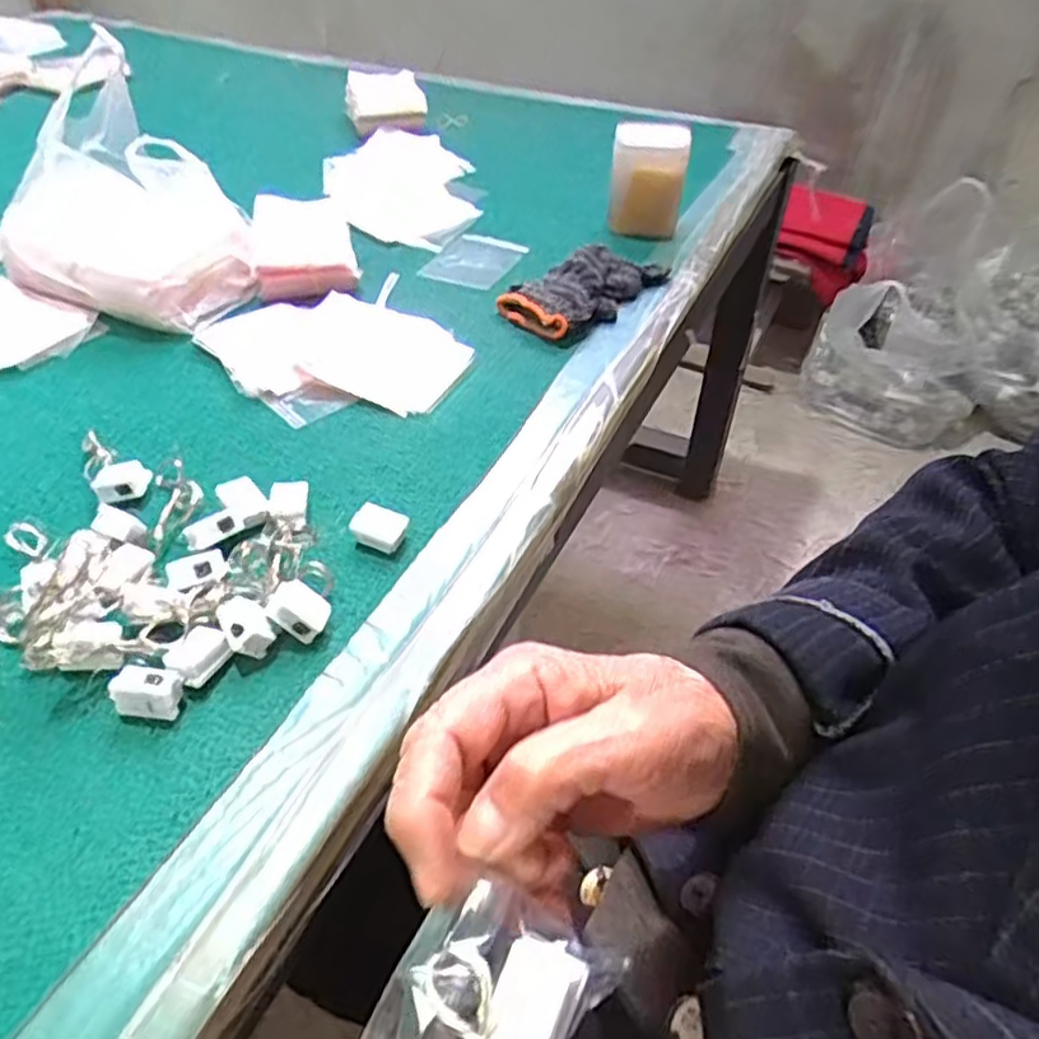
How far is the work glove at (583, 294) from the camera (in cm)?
61.8
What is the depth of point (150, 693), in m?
0.339
